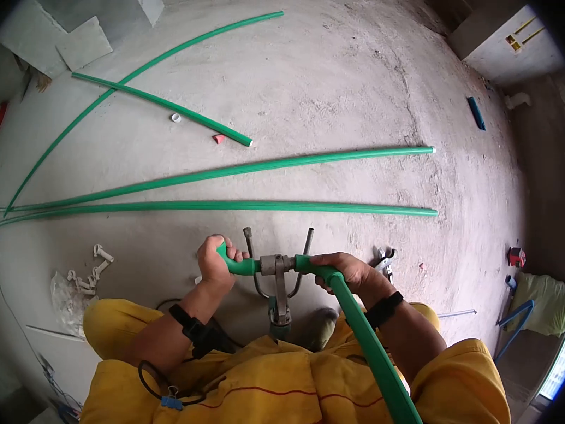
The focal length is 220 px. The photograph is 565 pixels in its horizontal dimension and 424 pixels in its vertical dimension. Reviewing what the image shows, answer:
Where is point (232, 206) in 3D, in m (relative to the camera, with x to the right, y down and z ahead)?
(-0.147, -0.016, 0.632)

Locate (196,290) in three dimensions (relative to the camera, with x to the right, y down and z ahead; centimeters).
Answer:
(-14.9, 13.5, 33.7)

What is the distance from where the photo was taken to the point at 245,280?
0.62 m

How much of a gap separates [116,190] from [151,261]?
0.29m

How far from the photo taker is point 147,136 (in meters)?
0.61

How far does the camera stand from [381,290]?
33.5cm

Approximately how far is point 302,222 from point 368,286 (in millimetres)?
318

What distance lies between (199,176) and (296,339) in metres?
0.58

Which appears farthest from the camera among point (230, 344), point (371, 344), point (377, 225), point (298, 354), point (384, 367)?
point (377, 225)

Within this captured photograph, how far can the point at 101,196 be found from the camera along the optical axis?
595 millimetres

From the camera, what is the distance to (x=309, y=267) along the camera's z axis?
41.2 cm

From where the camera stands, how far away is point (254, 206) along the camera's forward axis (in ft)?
2.10

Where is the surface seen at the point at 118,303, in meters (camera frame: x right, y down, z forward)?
(-0.303, 0.168, 0.291)

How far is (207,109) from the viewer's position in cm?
63.3

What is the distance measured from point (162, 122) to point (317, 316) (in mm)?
817

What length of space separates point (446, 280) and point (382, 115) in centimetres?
69.0

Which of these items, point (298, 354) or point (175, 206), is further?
point (175, 206)

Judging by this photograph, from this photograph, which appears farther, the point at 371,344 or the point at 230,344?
the point at 230,344

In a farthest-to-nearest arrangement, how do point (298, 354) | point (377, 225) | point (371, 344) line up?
point (377, 225), point (298, 354), point (371, 344)

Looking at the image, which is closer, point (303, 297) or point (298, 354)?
point (298, 354)

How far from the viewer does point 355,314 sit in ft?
0.87

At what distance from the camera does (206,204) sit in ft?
2.04

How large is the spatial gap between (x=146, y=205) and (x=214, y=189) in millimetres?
241
